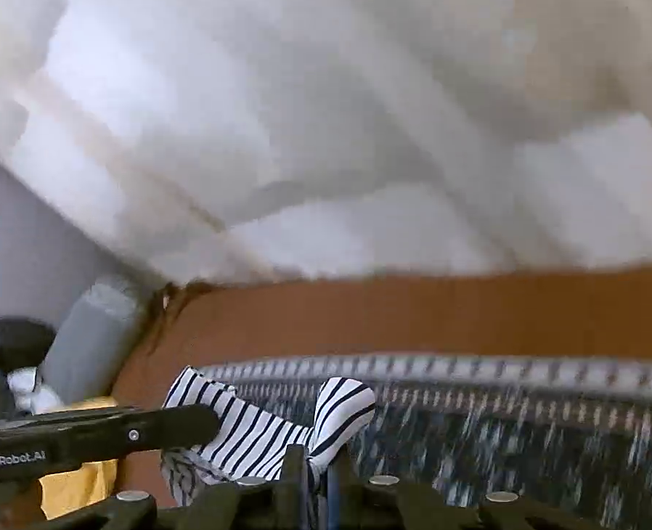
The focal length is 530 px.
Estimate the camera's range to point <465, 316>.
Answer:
Roughly 45.6 centimetres.
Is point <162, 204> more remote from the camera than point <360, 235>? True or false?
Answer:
True.
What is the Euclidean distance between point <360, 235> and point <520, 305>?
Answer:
Roughly 20.5 centimetres.
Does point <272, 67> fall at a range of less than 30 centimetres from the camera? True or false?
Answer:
False.
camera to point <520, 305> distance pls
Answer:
Roughly 41.9 centimetres.
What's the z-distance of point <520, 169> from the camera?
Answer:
Roughly 36.7 centimetres.
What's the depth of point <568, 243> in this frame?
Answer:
Roughly 39.5 centimetres.
